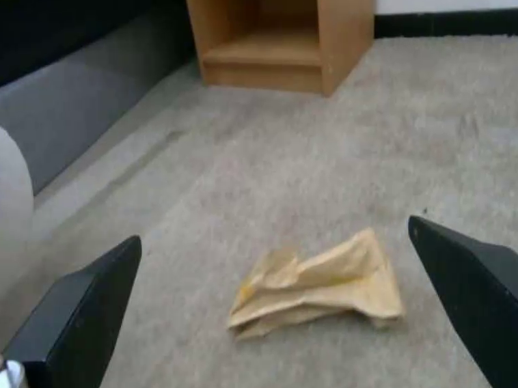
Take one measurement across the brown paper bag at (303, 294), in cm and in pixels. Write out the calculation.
Real size ≈ 17.9 cm
Edges: (231, 311), (393, 273)
Size in pixels = sqrt((393 - 231)^2 + (311 - 273)^2) = 166 px
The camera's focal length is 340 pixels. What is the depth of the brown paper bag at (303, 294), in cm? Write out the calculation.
Distance from the camera = focal length * real size / size in pixels = 340 * 17.9 / 166 = 36.7 cm
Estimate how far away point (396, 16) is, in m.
0.919
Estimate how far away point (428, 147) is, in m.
0.570
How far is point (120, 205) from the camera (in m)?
0.649
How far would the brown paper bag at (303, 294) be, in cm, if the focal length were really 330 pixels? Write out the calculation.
Distance from the camera = focal length * real size / size in pixels = 330 * 17.9 / 166 = 35.6 cm
